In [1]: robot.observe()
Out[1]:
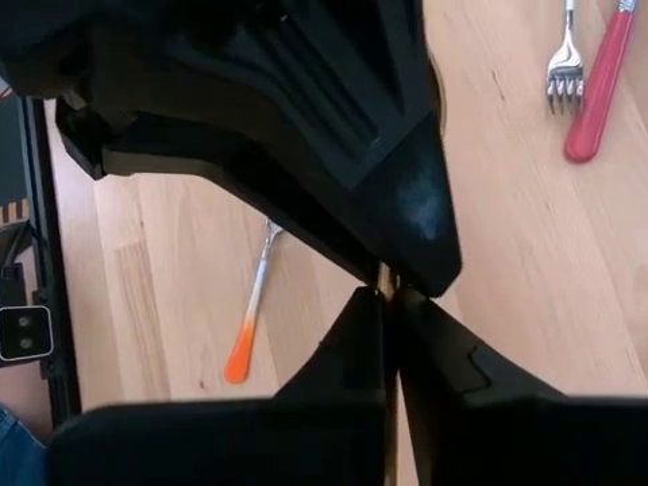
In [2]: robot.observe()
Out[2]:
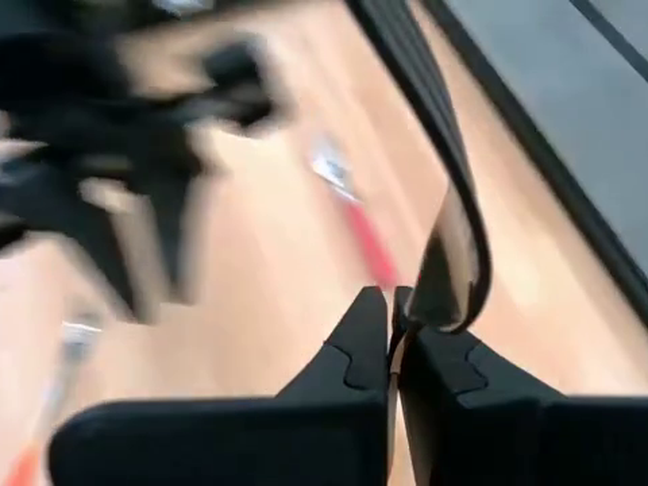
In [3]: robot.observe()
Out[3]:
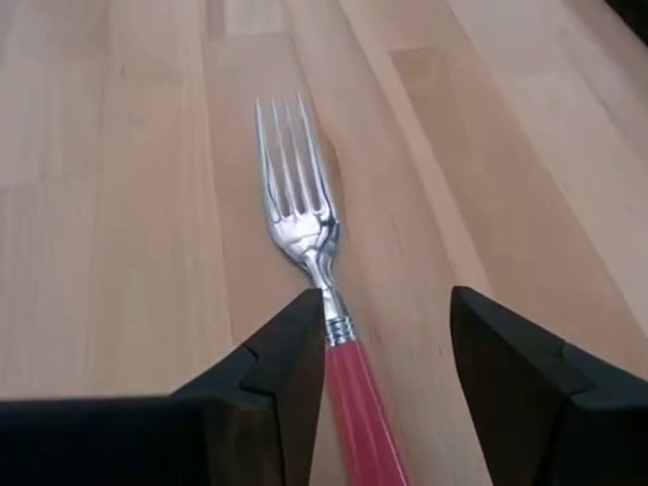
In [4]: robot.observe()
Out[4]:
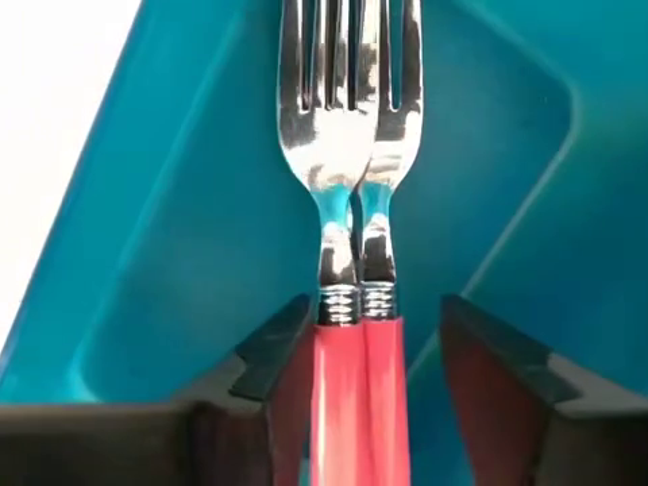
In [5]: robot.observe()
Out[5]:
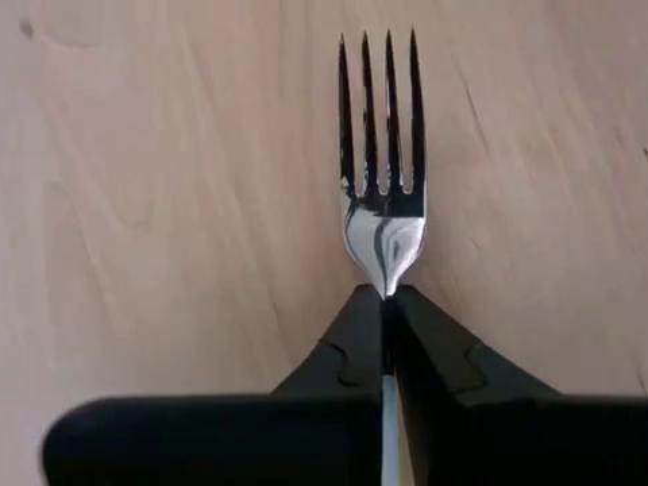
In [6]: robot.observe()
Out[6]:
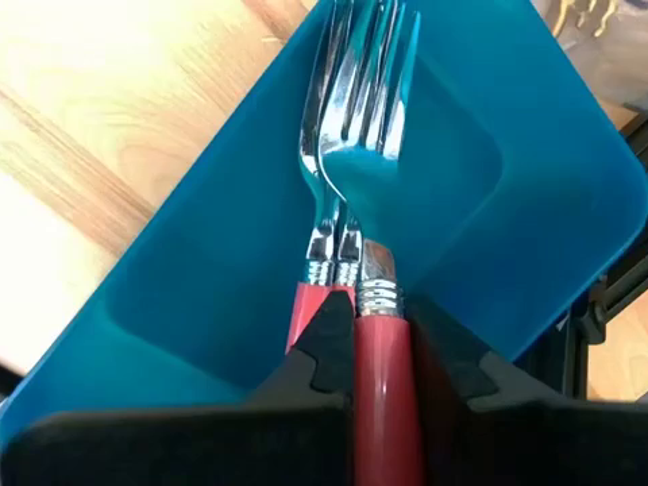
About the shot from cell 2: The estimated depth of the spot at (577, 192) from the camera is 43cm.
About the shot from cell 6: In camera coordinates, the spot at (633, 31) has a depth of 18cm.
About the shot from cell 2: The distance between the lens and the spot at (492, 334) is 39cm.
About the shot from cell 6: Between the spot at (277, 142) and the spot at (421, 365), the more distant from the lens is the spot at (277, 142).
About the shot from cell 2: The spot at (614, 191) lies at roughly 149cm from the camera.
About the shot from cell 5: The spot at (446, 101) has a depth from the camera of 11cm.
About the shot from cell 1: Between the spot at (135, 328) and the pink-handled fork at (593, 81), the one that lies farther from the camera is the spot at (135, 328).
